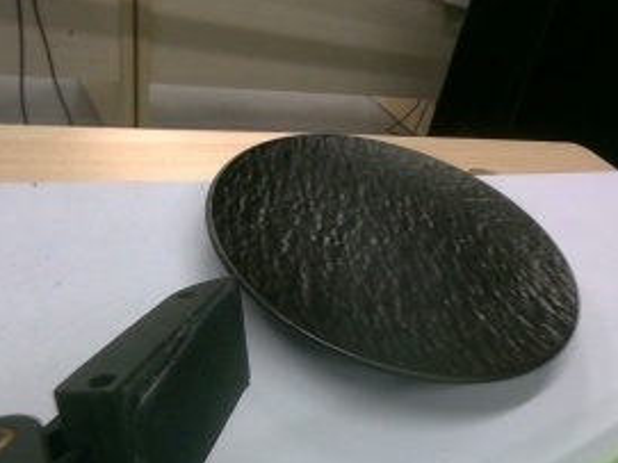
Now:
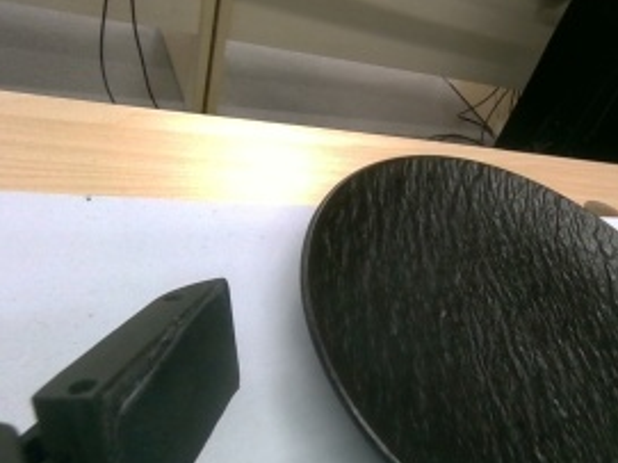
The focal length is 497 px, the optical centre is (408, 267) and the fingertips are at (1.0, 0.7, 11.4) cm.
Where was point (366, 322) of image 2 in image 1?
[260, 244]
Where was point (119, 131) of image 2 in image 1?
[52, 145]
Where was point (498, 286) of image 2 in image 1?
[374, 222]
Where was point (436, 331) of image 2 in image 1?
[320, 252]
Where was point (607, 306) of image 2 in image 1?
[468, 232]
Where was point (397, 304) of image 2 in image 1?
[288, 235]
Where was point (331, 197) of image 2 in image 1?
[228, 165]
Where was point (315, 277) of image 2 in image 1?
[217, 215]
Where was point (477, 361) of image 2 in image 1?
[352, 269]
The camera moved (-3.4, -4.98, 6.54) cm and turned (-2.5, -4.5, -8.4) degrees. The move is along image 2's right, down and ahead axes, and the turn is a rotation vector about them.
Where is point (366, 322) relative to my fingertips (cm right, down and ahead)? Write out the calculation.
In image 1: (260, 244)
Lens distortion: small
Without the rotation = (260, 244) rotated by (2.5, 4.5, 8.4) degrees = (307, 205)
Parallax in y = 205 - 322 = -117 px
Pixels from centre = 205 - 267 = -62 px
Depth = (focal length · move down - pixels from centre · move ahead) / parallax = (497 · (-4.98) - (-62) · 6.54) / (-117) = (-2475.06 - (-405.48)) / (-117) = -2069.58 / (-117) = 17.7 cm
Right of the camera = (x - centre x) · depth / focal length = (366 - 408) · 17.7 / 497 = -1.5 cm
Down from the camera = (y - centre y) · depth / focal length = (322 - 267) · 17.7 / 497 = 2.0 cm
From the fingertips = (right, down, depth) - fingertips = (-1.5, 2.0, 17.7) - (1.0, 0.7, 11.4) = (-2.5, 1.3, 6.3) cm
Between the fingers? no
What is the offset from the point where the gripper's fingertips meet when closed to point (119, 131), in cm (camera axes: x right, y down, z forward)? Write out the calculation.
In image 1: (52, 145)
Lens distortion: small
Without the rotation = (52, 145) rotated by (2.5, 4.5, 8.4) degrees = (126, 82)
Parallax in y = 82 - 131 = -49 px
Pixels from centre = 82 - 267 = -185 px
Depth = (focal length · move down - pixels from centre · move ahead) / parallax = (497 · (-4.98) - (-185) · 6.54) / (-49) = (-2475.06 - (-1209.9)) / (-49) = -1265.16 / (-49) = 25.8 cm
Right of the camera ≈ -15.1 cm
Down from the camera ≈ -7.2 cm
From the fingertips = (right, down, depth) - fingertips = (-15.1, -7.2, 25.8) - (1.0, 0.7, 11.4) = (-16.1, -7.9, 14.4) cm
Between the fingers? no
